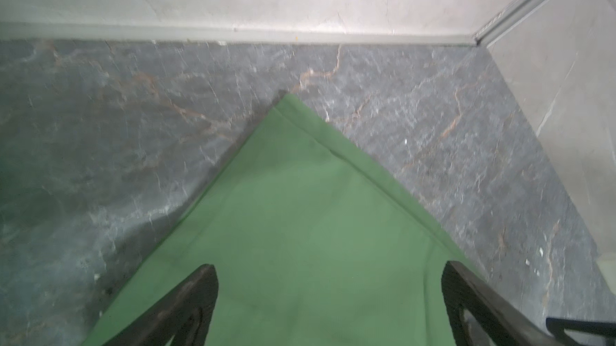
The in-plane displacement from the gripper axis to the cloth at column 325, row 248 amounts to 0.5 cm left and 10.3 cm down.
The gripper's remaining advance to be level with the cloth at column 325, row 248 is 10.6 cm.
